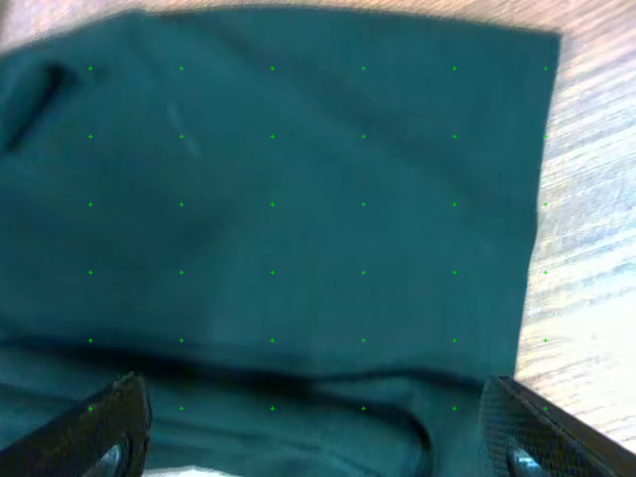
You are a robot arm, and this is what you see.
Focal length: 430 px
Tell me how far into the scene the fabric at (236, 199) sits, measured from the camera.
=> approximately 236 millimetres
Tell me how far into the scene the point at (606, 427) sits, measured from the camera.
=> approximately 205 millimetres
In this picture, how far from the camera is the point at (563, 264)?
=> approximately 201 millimetres
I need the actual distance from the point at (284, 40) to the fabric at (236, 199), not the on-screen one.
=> approximately 86 millimetres
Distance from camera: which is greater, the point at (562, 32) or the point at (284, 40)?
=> the point at (284, 40)
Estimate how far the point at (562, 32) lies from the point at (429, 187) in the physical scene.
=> approximately 89 millimetres
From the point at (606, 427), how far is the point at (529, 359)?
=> approximately 48 millimetres
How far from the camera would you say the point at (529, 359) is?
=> approximately 209 millimetres
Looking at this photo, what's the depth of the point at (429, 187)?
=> approximately 211 millimetres
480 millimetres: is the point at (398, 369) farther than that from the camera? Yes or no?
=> no
